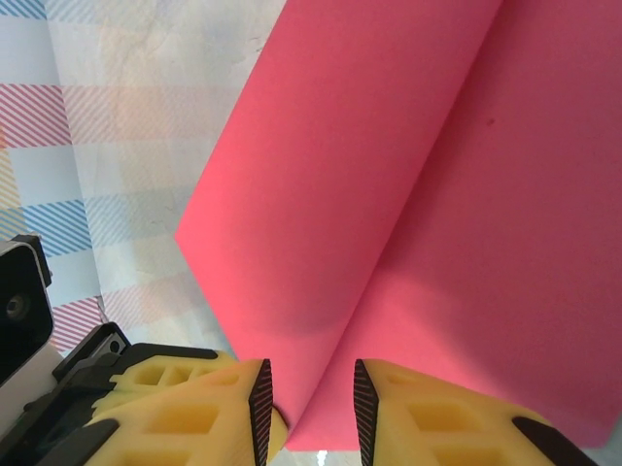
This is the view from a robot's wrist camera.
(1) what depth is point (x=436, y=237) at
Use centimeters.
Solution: 9.0 cm
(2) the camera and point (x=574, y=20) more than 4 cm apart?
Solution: yes
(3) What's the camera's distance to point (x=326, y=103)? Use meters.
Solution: 0.099 m
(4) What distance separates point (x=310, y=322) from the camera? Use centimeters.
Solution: 11.6 cm
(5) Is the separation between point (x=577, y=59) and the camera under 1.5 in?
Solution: no
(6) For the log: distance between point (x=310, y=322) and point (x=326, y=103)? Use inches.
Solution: 2.5 in
